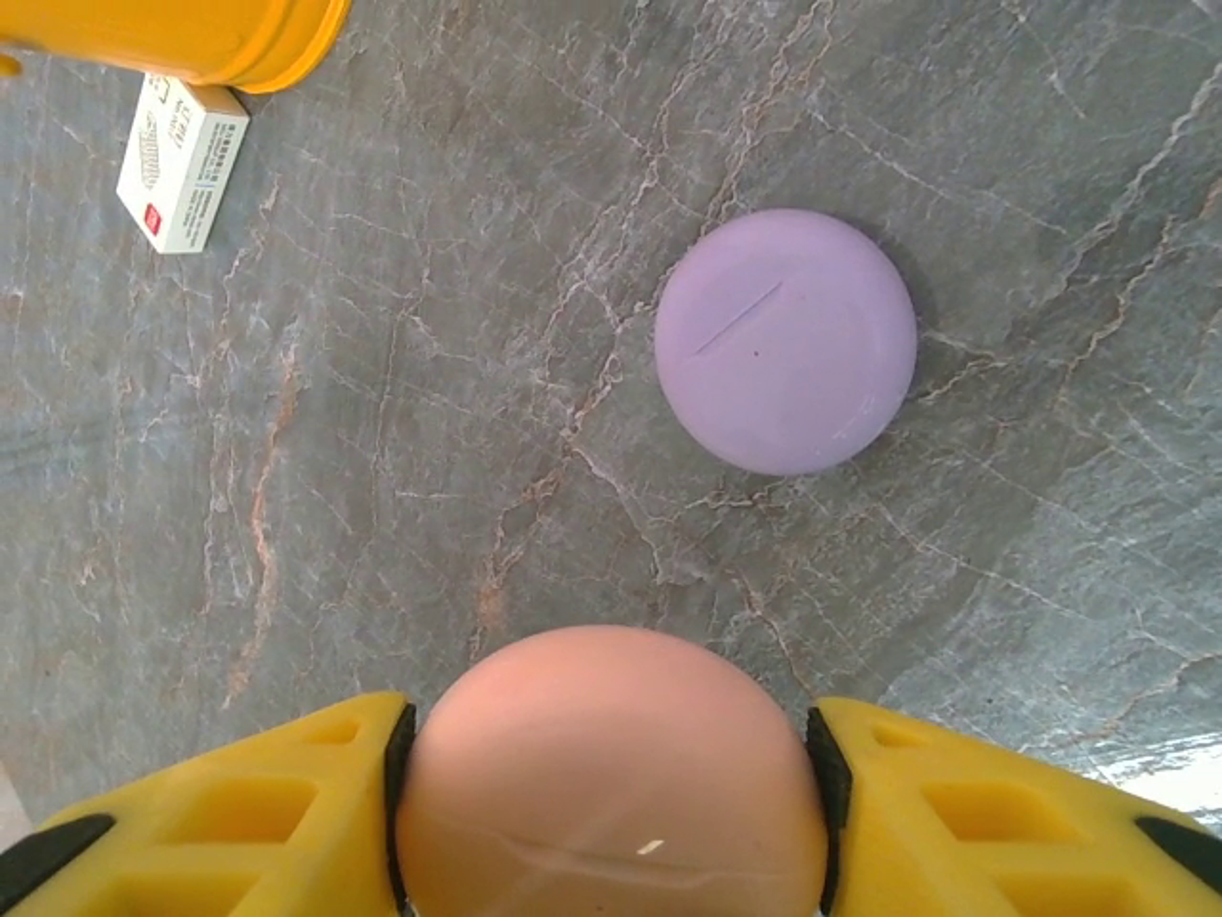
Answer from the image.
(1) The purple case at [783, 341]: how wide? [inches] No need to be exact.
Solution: Approx. 2 inches
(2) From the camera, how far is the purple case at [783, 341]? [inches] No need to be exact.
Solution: Approx. 5 inches
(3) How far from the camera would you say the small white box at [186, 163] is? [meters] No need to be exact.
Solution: Approx. 0.22 meters
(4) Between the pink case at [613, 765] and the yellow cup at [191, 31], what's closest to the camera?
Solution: The pink case
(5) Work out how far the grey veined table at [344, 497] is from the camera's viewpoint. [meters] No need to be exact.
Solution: Approx. 0.24 meters
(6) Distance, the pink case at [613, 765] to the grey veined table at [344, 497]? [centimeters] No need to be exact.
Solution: Approx. 19 centimeters
